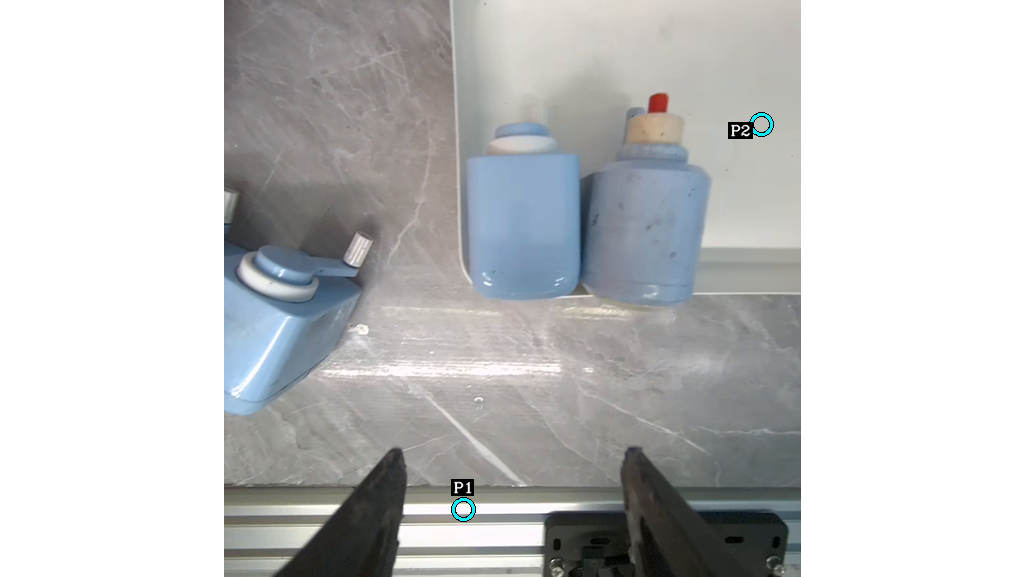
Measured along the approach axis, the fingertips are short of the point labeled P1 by 9.8 cm.
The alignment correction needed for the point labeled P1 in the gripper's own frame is 4.4 cm left and 18.9 cm down.
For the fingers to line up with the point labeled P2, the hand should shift 16.4 cm right.
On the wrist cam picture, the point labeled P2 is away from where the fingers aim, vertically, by 7.9 cm up.
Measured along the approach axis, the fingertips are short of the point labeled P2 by 17.7 cm.
